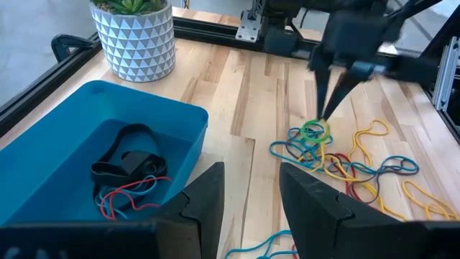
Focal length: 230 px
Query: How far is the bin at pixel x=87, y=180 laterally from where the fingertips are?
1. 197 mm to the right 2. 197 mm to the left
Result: 2.
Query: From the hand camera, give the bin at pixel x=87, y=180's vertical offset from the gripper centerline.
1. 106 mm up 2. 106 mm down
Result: 2.
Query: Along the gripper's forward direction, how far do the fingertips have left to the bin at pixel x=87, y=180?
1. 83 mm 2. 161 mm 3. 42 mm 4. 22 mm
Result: 2.
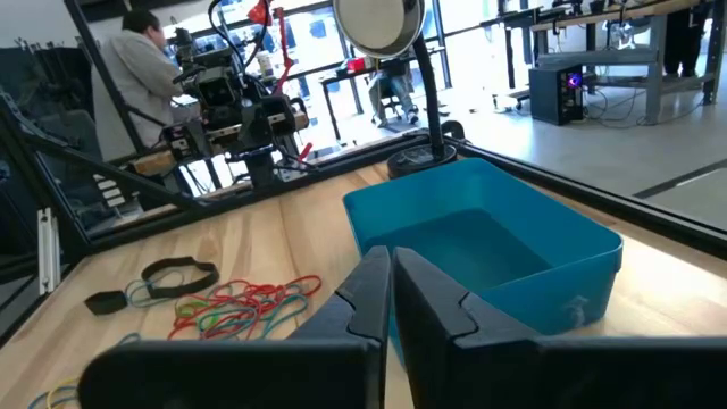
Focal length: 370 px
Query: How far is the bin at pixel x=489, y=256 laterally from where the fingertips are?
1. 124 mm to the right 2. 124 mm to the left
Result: 1.
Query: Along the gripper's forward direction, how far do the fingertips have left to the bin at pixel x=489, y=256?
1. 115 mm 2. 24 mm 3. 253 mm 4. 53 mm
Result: 3.
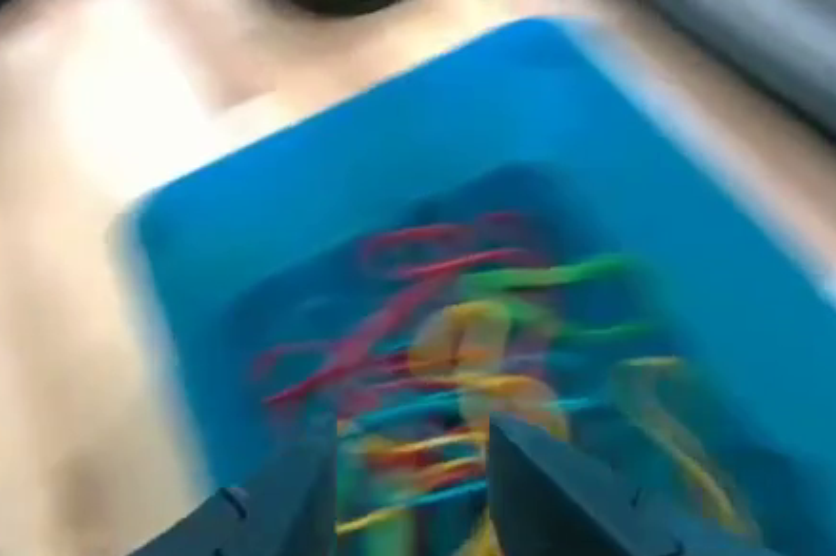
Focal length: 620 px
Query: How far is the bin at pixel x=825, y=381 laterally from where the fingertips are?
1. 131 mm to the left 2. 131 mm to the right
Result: 2.
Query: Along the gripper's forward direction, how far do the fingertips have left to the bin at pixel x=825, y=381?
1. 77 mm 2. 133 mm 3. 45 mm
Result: 1.
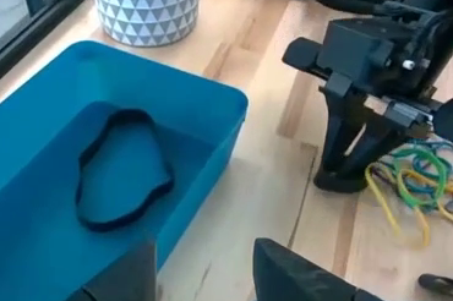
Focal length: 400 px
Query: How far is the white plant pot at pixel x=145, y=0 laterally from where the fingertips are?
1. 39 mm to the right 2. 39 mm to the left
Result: 2.
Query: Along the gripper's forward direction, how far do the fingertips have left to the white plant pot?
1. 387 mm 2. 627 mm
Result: 1.
